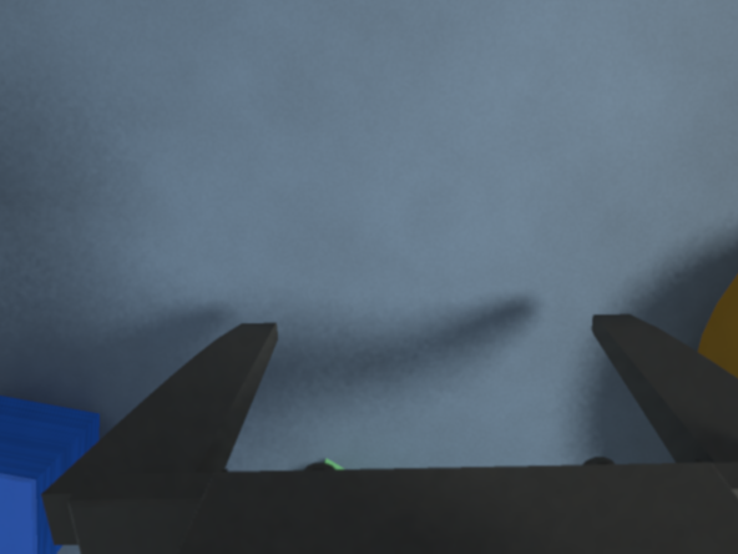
<question>Within 0.05 m, is the end effector aimed at the point at [201, 54]? Return a boolean.</question>
<answer>false</answer>
<question>How far is the block near [33, 466] from where the fingertips are?</question>
<answer>around 0.111 m</answer>
<question>How far across, left or right, is the point at [550, 399] from the jaws?</question>
<answer>0.035 m right</answer>
<question>To point the jaws dead-on at the point at [697, 343], how much should they move horizontally and vertically in the gripper's frame?</question>
<answer>0.073 m right, 0.015 m down</answer>
<question>How much further along its pointing direction must the tool tip go to reach the level of the point at [201, 54]?</question>
<answer>around 0.029 m</answer>
<question>In the wrist camera's image, what's the vertical gap between the point at [550, 399] and the gripper's pointing direction?</question>
<answer>0.034 m down</answer>
